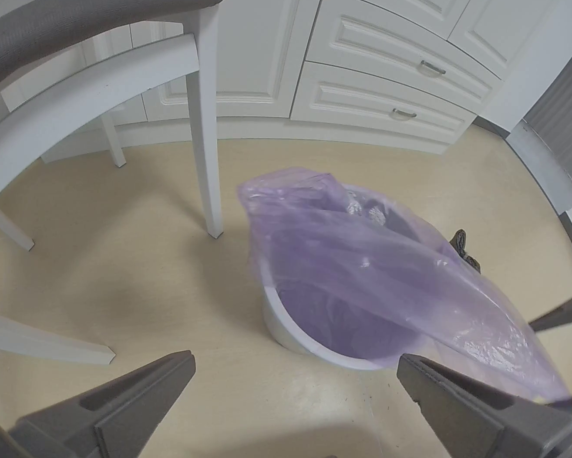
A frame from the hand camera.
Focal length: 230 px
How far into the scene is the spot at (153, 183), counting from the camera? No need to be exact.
Around 536 millimeters.
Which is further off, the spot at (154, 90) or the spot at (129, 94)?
The spot at (154, 90) is the more distant one.
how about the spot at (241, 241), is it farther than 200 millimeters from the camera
yep
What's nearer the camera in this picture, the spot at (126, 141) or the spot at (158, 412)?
Going with the spot at (158, 412).
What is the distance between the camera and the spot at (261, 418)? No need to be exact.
It's about 315 millimeters away.
